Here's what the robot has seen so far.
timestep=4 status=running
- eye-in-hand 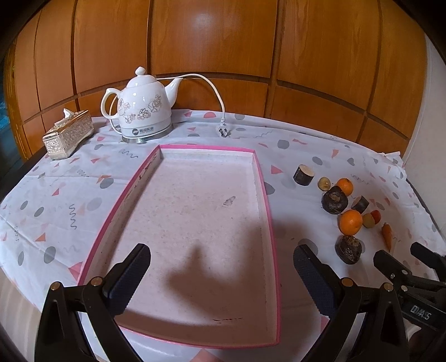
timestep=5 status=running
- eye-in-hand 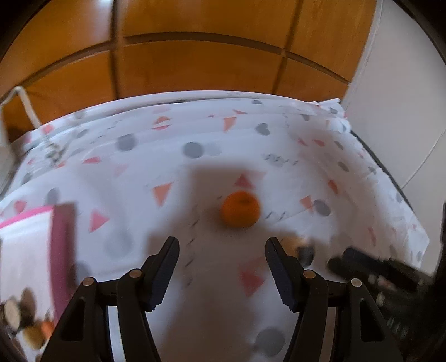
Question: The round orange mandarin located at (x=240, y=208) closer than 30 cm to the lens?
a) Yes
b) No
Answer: a

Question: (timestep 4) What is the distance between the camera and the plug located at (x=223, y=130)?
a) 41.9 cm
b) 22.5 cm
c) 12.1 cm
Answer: a

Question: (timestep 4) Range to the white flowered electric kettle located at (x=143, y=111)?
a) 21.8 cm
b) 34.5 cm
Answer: b

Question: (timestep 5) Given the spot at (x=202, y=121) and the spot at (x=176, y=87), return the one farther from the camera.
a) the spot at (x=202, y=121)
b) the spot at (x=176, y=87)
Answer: b

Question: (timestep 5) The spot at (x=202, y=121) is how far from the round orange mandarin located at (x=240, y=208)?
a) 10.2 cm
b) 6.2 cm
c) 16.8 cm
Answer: c

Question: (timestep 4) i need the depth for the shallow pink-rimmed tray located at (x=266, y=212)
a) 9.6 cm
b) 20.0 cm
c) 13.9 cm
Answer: b

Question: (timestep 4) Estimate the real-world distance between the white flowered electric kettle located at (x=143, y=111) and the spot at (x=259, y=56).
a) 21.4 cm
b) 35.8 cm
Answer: b

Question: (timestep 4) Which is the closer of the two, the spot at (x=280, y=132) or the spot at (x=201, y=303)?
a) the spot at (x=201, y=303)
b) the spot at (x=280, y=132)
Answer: a

